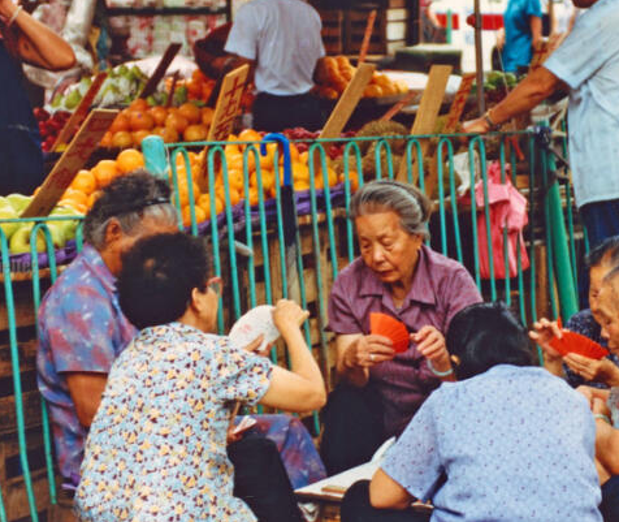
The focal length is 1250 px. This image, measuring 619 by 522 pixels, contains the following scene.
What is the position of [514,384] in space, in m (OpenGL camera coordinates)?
(0.51, -0.31, -3.11)

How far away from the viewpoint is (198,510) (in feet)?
10.5

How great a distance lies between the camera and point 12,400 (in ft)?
13.4

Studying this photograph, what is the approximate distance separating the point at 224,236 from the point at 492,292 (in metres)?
1.58

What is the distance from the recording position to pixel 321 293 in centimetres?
527

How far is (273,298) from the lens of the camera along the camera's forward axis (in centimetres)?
509

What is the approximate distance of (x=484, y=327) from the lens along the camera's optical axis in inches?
127

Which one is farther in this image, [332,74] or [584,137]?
[332,74]

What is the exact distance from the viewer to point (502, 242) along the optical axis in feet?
19.6

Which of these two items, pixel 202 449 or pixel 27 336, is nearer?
pixel 202 449

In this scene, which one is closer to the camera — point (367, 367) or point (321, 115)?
point (367, 367)

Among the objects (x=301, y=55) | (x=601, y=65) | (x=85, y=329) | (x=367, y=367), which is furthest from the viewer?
(x=301, y=55)

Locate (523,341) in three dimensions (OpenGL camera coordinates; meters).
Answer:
(0.55, -0.21, -3.21)

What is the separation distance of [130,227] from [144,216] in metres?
0.06

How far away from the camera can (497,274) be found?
606 centimetres

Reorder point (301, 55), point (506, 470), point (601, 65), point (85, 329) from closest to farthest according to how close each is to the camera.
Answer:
point (506, 470)
point (85, 329)
point (601, 65)
point (301, 55)

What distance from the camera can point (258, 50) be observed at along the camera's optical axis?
7253mm

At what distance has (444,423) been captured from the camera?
3121 mm

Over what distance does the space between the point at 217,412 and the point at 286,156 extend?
1.91 meters

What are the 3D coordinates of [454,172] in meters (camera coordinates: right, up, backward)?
(0.69, 0.42, -5.93)

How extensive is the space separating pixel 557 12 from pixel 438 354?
1190 cm

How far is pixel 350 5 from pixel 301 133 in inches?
227

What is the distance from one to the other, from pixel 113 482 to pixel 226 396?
36 centimetres
